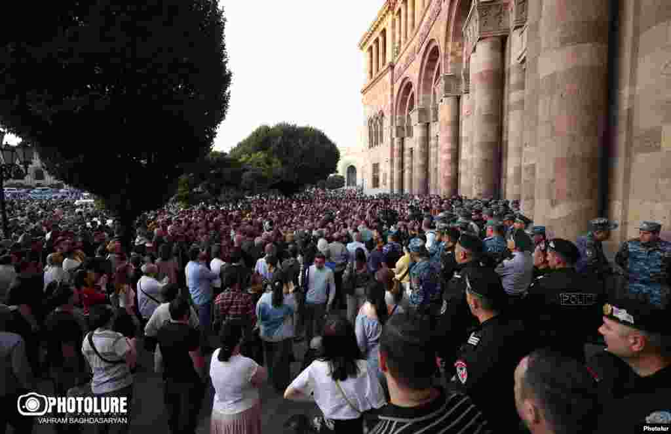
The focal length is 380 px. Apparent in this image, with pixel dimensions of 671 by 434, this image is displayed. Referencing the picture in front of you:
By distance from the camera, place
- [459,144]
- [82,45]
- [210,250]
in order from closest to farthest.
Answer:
[210,250] → [82,45] → [459,144]

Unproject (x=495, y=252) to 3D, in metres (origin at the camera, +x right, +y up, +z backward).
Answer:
(2.39, -0.53, -5.59)

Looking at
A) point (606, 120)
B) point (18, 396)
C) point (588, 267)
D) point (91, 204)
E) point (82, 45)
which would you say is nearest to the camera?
point (18, 396)

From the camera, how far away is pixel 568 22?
19.3 feet

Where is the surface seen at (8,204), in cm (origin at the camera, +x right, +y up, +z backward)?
(-2311, 86, -2648)

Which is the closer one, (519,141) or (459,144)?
(519,141)

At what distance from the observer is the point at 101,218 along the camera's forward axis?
1808 centimetres

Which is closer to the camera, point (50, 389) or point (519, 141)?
point (50, 389)

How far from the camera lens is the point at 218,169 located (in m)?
29.1

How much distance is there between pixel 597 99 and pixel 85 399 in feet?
25.5

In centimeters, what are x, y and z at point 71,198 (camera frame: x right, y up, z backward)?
(-2964, 209, -4206)

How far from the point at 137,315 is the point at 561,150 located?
7523 millimetres

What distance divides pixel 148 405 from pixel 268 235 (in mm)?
5240

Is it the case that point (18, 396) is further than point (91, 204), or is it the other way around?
point (91, 204)

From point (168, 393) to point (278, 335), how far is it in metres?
1.49

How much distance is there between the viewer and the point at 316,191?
53.3 m

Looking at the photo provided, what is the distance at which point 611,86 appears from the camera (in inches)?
229

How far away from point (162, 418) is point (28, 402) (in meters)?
1.39

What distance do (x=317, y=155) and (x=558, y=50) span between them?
132ft

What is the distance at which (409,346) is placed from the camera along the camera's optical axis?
5.60ft

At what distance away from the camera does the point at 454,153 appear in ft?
63.3

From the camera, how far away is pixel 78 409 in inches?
144

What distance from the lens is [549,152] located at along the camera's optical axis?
616 centimetres
